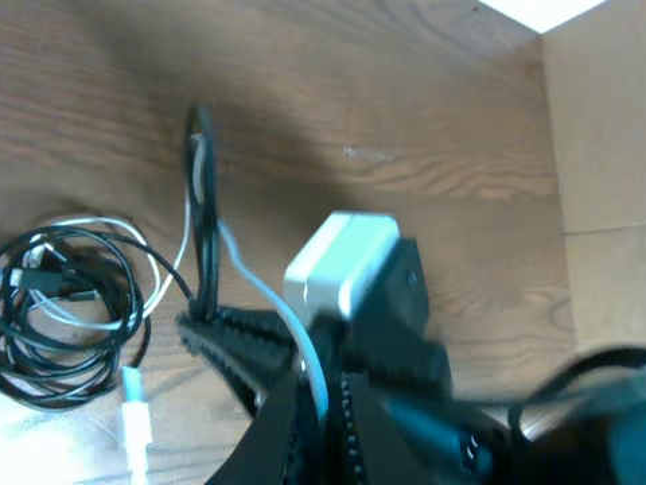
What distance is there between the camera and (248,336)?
19.5cm

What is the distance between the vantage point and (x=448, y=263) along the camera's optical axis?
2.076ft

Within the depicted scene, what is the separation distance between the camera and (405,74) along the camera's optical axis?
61.7cm

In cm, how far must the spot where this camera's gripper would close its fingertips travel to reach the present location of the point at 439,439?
9.3

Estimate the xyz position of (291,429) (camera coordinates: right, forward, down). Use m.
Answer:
(-0.005, 0.069, 0.030)

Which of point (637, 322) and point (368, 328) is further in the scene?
point (637, 322)

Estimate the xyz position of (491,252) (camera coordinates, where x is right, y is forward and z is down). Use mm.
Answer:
(270, 697, 16)

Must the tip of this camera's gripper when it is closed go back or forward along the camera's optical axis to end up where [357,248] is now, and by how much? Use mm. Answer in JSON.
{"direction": "forward", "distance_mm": 41}

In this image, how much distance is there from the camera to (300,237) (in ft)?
1.590

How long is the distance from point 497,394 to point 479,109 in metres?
0.455

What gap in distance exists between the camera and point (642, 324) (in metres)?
0.749

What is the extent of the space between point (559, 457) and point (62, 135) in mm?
394

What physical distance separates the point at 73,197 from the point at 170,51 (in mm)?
168

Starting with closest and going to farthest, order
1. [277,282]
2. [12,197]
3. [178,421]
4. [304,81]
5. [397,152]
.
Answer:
[12,197] < [178,421] < [277,282] < [304,81] < [397,152]

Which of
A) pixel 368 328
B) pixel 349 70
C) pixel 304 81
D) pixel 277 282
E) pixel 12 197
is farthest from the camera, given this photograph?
pixel 349 70

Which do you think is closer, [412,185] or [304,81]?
[304,81]

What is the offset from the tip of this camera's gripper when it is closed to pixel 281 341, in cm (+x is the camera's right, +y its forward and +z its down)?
(-1.7, 9.2, 0.8)

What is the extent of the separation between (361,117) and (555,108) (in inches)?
20.47

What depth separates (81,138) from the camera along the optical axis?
0.364 meters

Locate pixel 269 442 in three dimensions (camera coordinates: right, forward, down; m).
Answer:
(-0.008, 0.064, 0.029)

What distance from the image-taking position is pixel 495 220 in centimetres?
71.4

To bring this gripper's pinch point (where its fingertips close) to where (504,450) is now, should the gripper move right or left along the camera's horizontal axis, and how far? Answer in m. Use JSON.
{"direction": "right", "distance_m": 0.071}

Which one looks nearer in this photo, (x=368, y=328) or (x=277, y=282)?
(x=368, y=328)

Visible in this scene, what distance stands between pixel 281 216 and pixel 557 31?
29.22 inches

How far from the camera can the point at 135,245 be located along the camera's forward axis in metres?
0.377

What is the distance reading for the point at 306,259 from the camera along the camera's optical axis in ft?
0.454

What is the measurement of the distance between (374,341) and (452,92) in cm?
63.5
